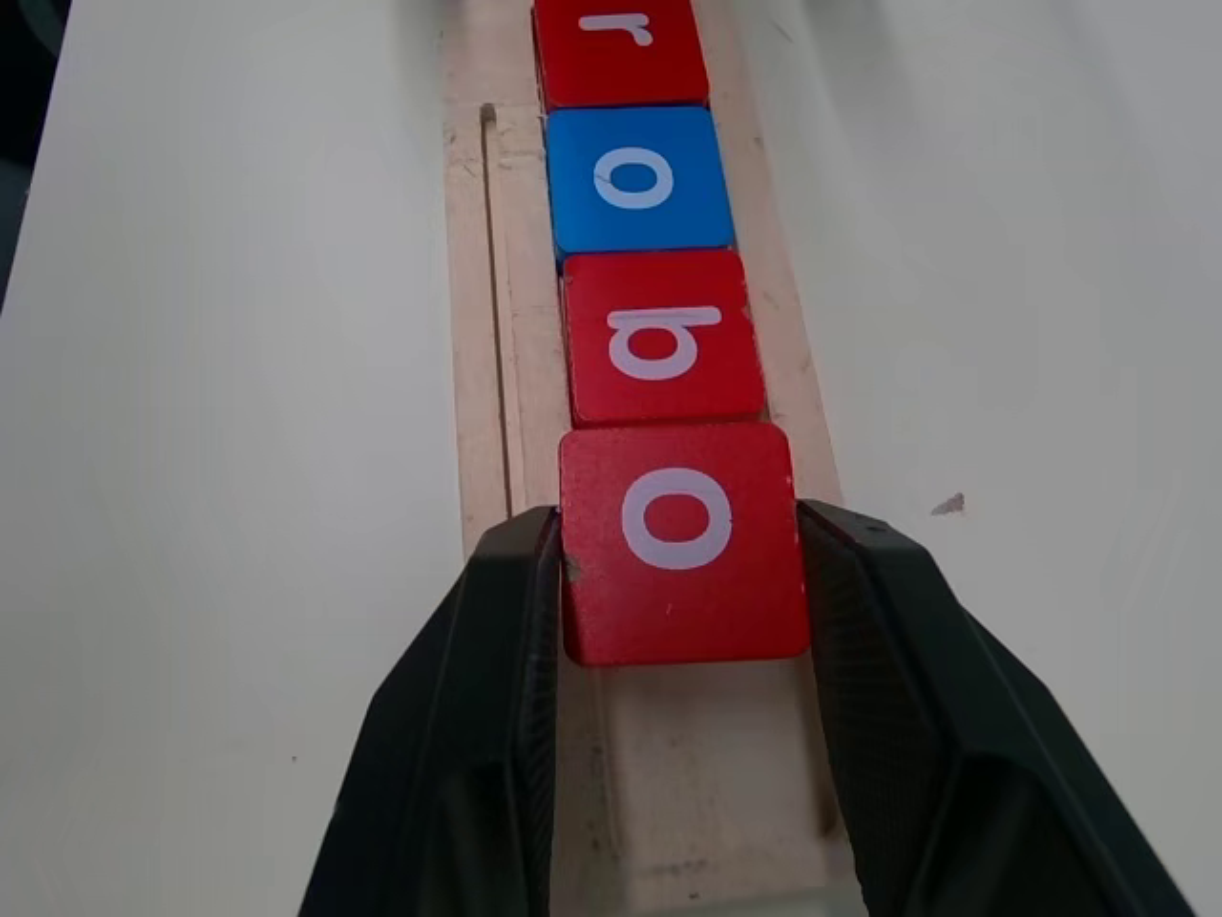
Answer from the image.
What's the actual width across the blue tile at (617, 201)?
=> roughly 3.0 cm
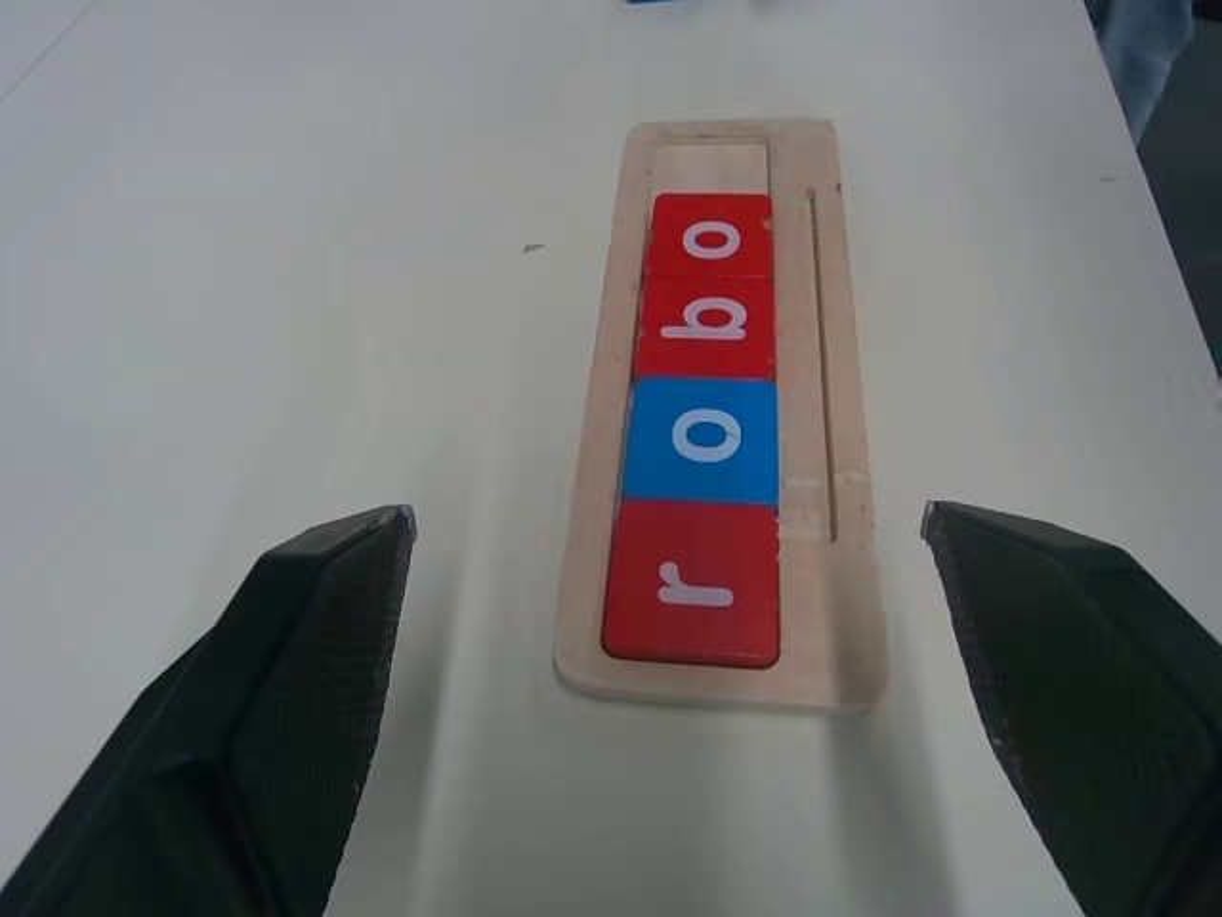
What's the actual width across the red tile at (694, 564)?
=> roughly 3.1 cm
